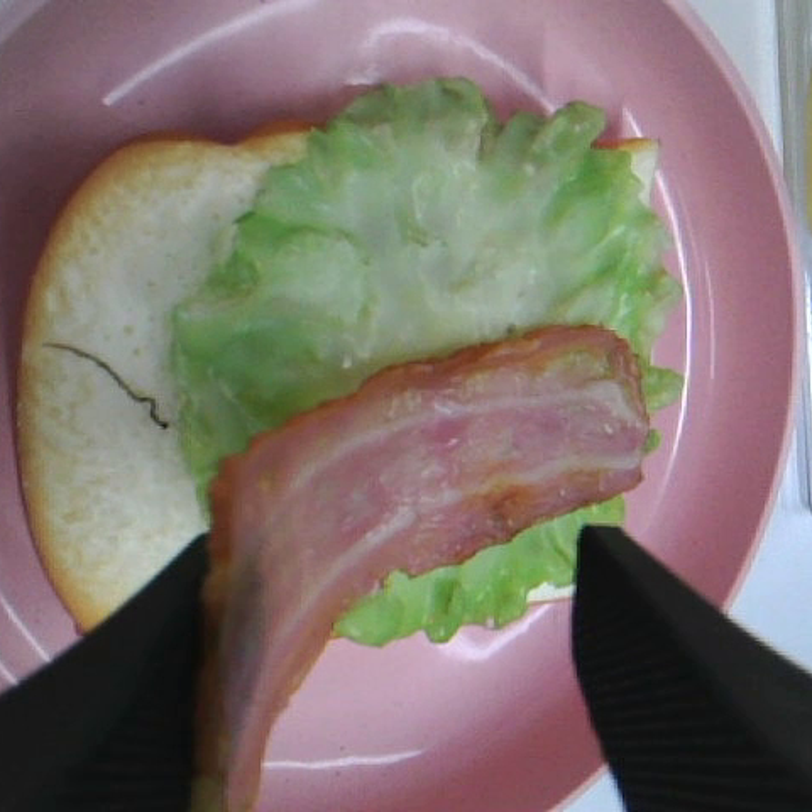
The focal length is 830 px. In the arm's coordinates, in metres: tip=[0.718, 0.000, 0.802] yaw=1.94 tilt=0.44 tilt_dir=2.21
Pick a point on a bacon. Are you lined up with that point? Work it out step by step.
Bacon: pixel (511, 455)
Where the gripper would land: (304, 480)
Error right in the picture ≈ 0.043 m
Error up in the picture ≈ 0.000 m
Picture right, in the arm's axes = (cos(yaw), sin(yaw)) = (cos(1.94), sin(1.94)) = (-0.361, 0.933)
Picture up, in the arm's axes = (-sin(yaw), cos(yaw)) = (-0.933, -0.361)
Move = error right × picture right + error up × picture up = 0.043 × (-0.361, 0.933) + 0.000 × (-0.933, -0.361) = (-0.016, 0.040) m
Target = tip + move = (0.718, 0.000) + (-0.016, 0.040) = (0.702, 0.040) m
Length of the move = √((-0.016)² + 0.040²) = 0.043 m
Lined up (within 0.02 m)? 0.043 ≥ 0.02, so no
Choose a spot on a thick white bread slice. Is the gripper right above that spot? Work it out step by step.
Thick white bread slice: pixel (139, 235)
Where the gripper would land: (304, 480)
Error right in the picture ≈ -0.027 m
Error up in the picture ≈ 0.047 m
Picture right, in the arm's axes = (cos(yaw), sin(yaw)) = (cos(1.94), sin(1.94)) = (-0.361, 0.933)
Picture up, in the arm's axes = (-sin(yaw), cos(yaw)) = (-0.933, -0.361)
Move = error right × picture right + error up × picture up = -0.027 × (-0.361, 0.933) + 0.047 × (-0.933, -0.361) = (-0.034, -0.042) m
Target = tip + move = (0.718, 0.000) + (-0.034, -0.042) = (0.684, -0.042) m
Length of the move = √((-0.034)² + (-0.042)²) = 0.054 m
Lined up (within 0.02 m)? 0.054 ≥ 0.02, so no
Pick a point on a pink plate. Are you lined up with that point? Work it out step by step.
Pink plate: pixel (472, 723)
Where the gripper would land: (304, 480)
Error right in the picture ≈ 0.050 m
Error up in the picture ≈ -0.081 m
Picture right, in the arm's axes = (cos(yaw), sin(yaw)) = (cos(1.94), sin(1.94)) = (-0.361, 0.933)
Picture up, in the arm's axes = (-sin(yaw), cos(yaw)) = (-0.933, -0.361)
Move = error right × picture right + error up × picture up = 0.050 × (-0.361, 0.933) + (-0.081) × (-0.933, -0.361) = (0.058, 0.076) m
Target = tip + move = (0.718, 0.000) + (0.058, 0.076) = (0.776, 0.076) m
Length of the move = √(0.058² + 0.076²) = 0.096 m
Lined up (within 0.02 m)? 0.096 ≥ 0.02, so no
